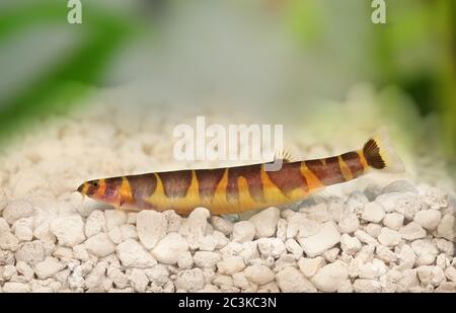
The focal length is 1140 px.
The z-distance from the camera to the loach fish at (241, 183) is 273 mm.
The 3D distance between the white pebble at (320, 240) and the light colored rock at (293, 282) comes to 12 mm.
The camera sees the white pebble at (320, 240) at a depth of 274 mm.
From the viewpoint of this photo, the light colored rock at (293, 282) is 274 mm away.
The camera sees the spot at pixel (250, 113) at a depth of 276 mm.
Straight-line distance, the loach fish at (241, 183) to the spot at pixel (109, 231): 34 mm.
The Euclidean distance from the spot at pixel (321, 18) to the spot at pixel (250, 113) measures 29 mm.
